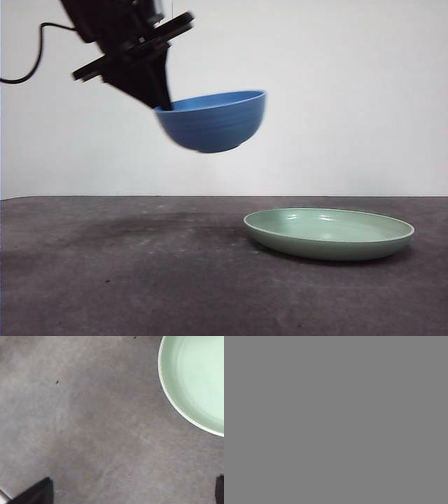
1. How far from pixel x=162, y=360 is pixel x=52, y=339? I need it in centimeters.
19.4 centimeters
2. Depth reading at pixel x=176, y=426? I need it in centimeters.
35.3 centimeters
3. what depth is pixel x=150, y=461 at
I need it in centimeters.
35.2 centimeters
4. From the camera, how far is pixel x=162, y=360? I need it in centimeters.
36.2 centimeters
